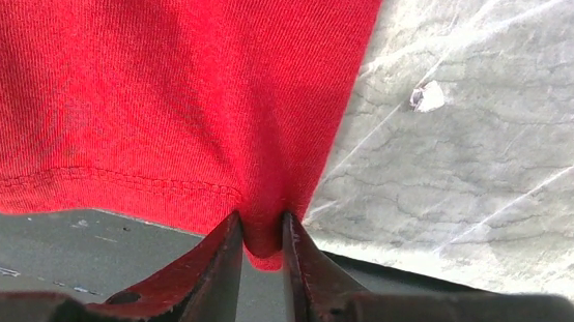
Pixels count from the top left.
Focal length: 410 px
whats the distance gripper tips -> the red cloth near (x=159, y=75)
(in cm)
6.4 cm.

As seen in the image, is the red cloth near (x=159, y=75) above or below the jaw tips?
Above.

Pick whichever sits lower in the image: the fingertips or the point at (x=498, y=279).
The point at (x=498, y=279).

